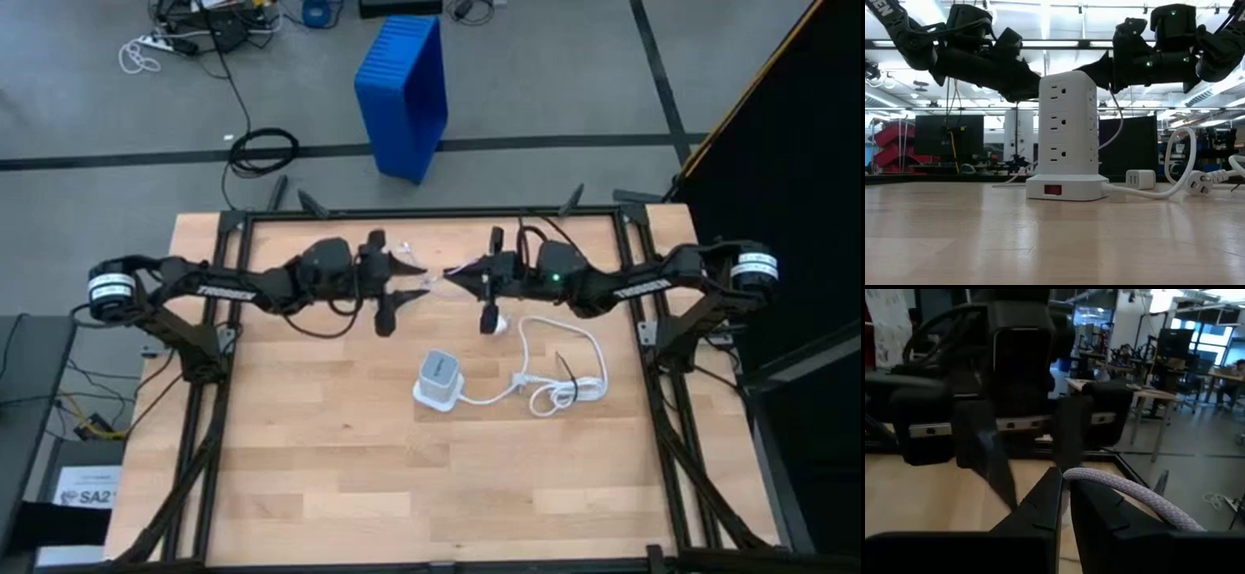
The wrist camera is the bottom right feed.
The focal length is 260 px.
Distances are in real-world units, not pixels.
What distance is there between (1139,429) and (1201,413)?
2.059 m

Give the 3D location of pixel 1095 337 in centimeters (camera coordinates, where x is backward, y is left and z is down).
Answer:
(-487.8, -75.2, -178.0)

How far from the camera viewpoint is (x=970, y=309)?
219mm

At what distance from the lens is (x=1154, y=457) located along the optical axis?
2.873 m

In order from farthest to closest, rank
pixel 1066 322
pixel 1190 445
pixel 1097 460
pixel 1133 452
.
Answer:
pixel 1190 445, pixel 1133 452, pixel 1097 460, pixel 1066 322

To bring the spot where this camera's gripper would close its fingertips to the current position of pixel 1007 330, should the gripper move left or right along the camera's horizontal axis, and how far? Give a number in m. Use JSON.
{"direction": "left", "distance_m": 0.037}

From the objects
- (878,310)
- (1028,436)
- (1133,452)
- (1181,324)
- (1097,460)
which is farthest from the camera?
(1181,324)

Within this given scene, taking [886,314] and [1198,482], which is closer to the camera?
[886,314]

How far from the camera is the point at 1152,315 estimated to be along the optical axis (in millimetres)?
4804

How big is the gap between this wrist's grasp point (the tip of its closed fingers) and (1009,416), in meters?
0.112

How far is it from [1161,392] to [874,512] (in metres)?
2.865

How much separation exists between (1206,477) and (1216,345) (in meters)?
3.311

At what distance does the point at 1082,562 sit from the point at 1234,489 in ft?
9.681

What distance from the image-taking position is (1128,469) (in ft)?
1.860

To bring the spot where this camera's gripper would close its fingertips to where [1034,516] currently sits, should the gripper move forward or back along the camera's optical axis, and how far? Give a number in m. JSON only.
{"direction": "back", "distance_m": 0.047}

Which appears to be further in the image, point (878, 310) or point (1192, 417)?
point (1192, 417)

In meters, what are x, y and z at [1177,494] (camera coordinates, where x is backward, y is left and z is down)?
(-2.242, -1.050, 0.543)

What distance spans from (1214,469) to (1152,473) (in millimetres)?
813

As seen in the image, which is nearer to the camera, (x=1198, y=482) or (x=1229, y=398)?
(x=1198, y=482)

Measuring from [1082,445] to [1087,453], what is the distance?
1.407 feet

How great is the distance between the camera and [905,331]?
2.329 m

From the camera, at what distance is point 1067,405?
204 mm

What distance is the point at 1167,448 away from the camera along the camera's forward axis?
3.256 meters

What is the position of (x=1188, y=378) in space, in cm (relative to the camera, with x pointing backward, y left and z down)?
(-487.7, -248.4, -98.4)

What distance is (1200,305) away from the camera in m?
4.782

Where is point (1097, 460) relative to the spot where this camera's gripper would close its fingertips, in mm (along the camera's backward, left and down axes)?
(-506, -96, 50)

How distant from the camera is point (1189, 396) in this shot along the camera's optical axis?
491.4 cm
